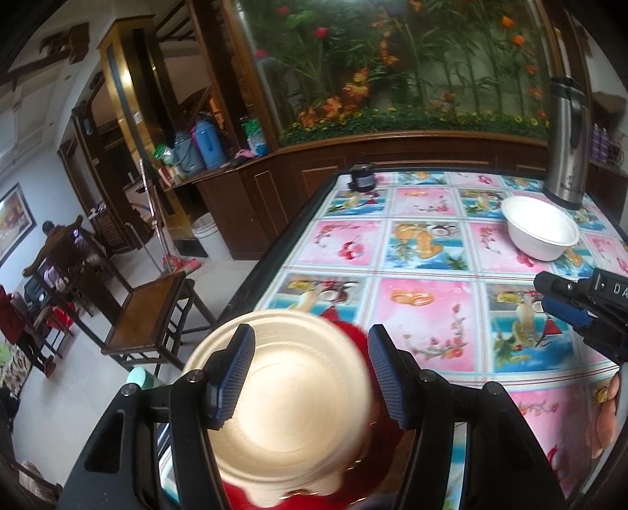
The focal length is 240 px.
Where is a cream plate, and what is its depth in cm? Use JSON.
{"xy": [283, 408], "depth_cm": 17.1}
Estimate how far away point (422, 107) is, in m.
0.927
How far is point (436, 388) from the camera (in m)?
0.065
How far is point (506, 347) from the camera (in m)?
0.178
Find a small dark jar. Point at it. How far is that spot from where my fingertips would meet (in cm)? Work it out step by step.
Where the fingertips would meet: at (310, 328), depth ~ 13.1 cm
Small dark jar: at (362, 177), depth ~ 49.8 cm
Ahead = object depth - fingertip depth = 49.8 - 13.1 = 36.7 cm
Right of the fingertips ~ 11.3 cm
Down from the fingertips ~ -22.9 cm
Total distance = sqrt(ahead**2 + right**2 + down**2) = sqrt(36.7**2 + 11.3**2 + (-22.9)**2) = 44.7 cm
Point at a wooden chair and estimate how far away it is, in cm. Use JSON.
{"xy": [149, 314], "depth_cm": 79.4}
